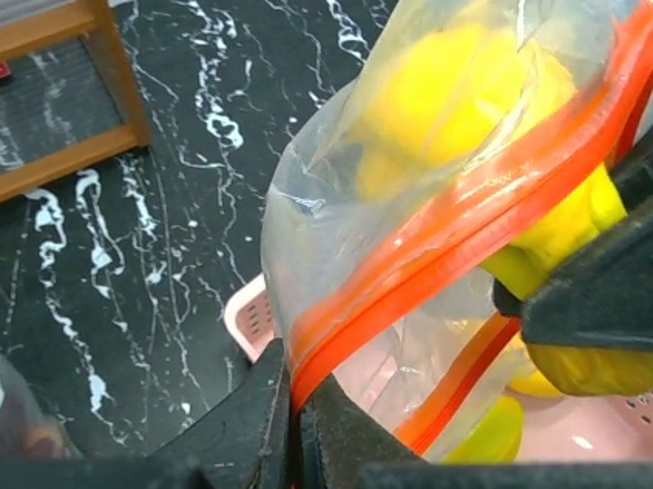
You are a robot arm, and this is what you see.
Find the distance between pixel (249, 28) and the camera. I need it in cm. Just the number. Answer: 59.9
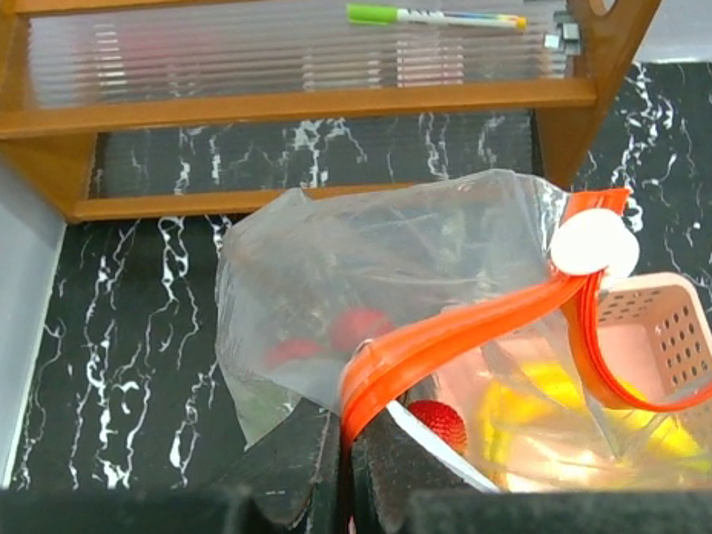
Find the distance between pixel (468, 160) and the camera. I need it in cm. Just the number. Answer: 61.6
